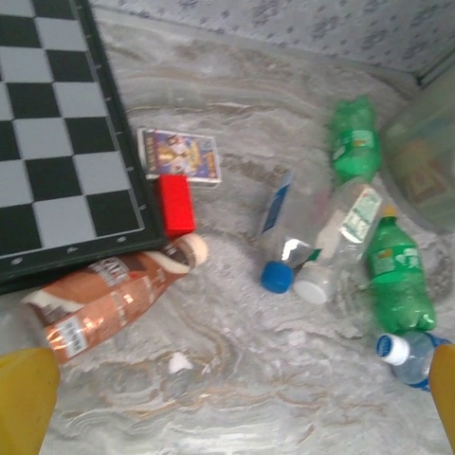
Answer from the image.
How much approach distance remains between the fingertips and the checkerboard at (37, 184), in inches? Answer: 8.6 in from the fingertips.
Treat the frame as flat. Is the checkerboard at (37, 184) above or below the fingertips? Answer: In the frame, the checkerboard at (37, 184) is above the fingertips.
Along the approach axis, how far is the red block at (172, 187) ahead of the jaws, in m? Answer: Looks like 0.282 m.
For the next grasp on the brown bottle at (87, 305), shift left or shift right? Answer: For the brown bottle at (87, 305), it's left.
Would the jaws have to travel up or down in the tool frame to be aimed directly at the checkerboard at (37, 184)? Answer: It's down in the gripper's frame.
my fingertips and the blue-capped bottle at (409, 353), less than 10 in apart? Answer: no
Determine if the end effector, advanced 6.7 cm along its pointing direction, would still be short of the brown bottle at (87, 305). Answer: yes
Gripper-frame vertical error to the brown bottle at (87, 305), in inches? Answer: Shift 3.7 in down.
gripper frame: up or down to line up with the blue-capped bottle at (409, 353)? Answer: Move down.
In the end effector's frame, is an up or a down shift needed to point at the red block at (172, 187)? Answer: You'd move down.
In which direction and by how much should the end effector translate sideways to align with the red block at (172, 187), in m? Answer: Around 0.069 m left.
